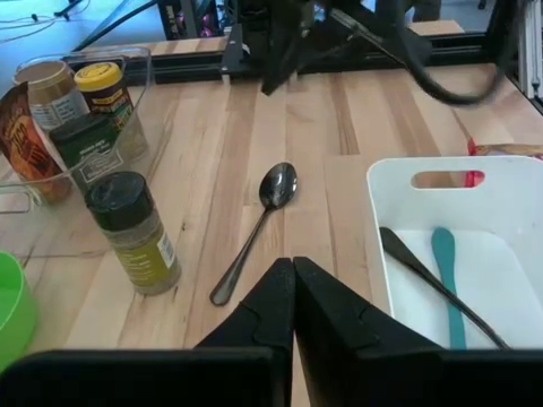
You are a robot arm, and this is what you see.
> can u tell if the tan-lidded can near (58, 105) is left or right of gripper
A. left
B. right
A. left
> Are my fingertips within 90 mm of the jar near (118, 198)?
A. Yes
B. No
B. No
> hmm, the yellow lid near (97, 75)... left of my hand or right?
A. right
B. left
B. left
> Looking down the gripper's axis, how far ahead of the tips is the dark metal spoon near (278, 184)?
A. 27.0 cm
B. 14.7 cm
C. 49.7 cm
A. 27.0 cm
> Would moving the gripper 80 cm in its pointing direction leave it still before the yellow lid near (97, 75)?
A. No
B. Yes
A. No
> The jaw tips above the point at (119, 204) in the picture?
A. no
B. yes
A. no
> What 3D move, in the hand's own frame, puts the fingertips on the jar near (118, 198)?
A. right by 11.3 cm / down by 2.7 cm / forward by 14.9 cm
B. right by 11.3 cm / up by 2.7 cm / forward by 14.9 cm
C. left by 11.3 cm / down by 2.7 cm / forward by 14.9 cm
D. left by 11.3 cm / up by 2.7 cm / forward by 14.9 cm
C. left by 11.3 cm / down by 2.7 cm / forward by 14.9 cm
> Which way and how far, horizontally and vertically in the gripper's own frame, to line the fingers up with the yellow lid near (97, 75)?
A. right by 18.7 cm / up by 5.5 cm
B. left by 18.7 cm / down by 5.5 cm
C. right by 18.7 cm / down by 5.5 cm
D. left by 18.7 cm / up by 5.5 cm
D. left by 18.7 cm / up by 5.5 cm
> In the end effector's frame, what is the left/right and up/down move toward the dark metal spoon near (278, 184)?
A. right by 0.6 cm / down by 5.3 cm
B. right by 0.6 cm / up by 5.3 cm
A. right by 0.6 cm / down by 5.3 cm
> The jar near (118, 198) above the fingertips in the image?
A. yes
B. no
A. yes
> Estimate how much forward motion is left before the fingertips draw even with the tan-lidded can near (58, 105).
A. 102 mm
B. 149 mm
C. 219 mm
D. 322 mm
D. 322 mm
